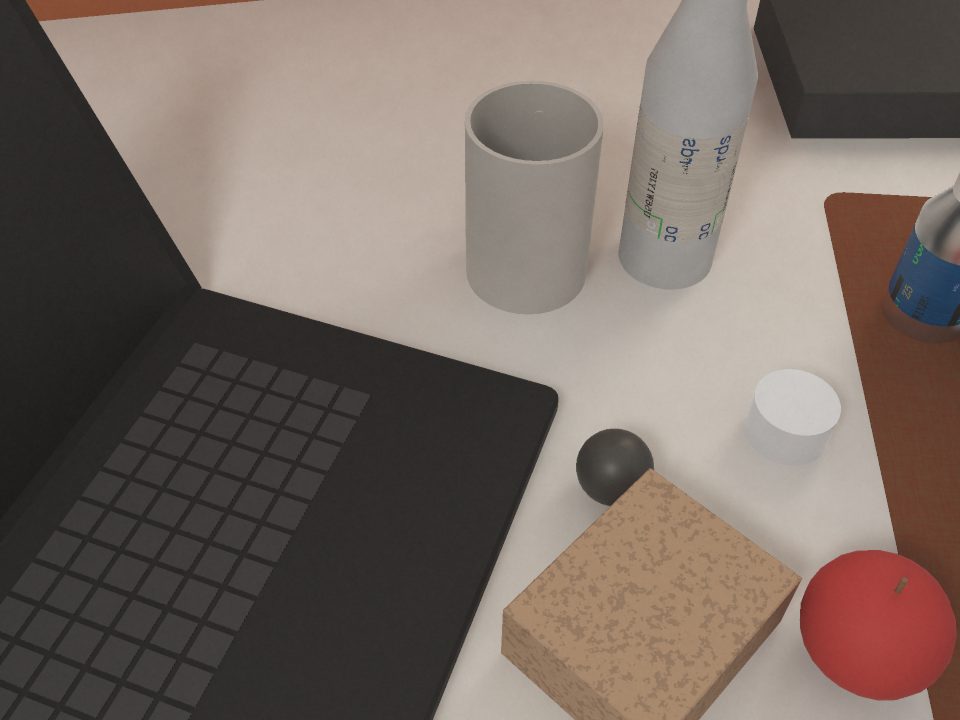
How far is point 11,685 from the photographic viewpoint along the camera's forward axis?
0.449 metres

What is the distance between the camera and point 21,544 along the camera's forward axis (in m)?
0.496

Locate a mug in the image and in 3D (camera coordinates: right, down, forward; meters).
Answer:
[530, 199], at (0.027, -0.087, 0.547)

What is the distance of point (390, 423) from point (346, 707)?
15.7 centimetres

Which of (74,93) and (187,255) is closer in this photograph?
(74,93)

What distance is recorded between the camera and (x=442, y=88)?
0.769 meters

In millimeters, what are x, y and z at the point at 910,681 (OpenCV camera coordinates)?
(180, 135, 423)

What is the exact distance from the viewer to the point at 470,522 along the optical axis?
0.505 meters

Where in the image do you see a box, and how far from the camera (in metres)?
[647, 610], 0.438 metres

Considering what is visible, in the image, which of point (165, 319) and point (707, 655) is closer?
point (707, 655)

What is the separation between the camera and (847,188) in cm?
69.4

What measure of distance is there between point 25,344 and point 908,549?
454mm

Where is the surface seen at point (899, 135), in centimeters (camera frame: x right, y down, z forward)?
(30.3, -16.2, 72.8)

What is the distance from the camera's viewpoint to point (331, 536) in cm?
50.0

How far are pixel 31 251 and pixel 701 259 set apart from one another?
0.376 m

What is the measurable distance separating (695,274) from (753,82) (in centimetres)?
13.2

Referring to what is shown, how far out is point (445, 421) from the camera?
0.546m

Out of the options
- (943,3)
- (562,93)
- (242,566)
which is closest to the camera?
(242,566)

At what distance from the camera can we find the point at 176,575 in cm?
48.4
